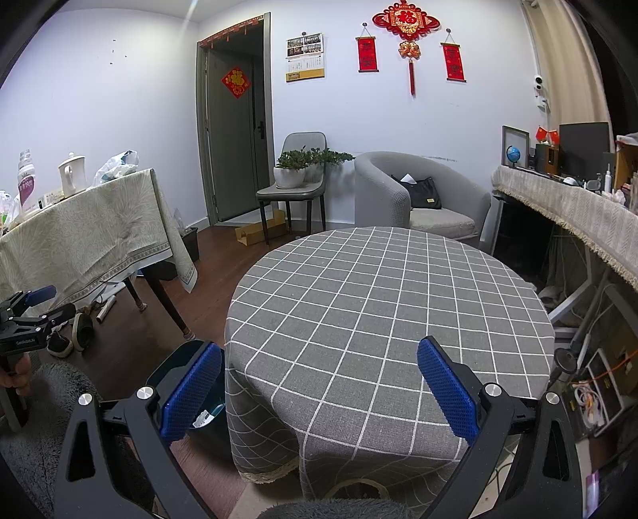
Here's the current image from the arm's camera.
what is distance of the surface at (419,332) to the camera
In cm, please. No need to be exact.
About 25 cm
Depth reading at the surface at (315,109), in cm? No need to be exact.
About 157 cm
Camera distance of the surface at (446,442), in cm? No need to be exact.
About 14 cm
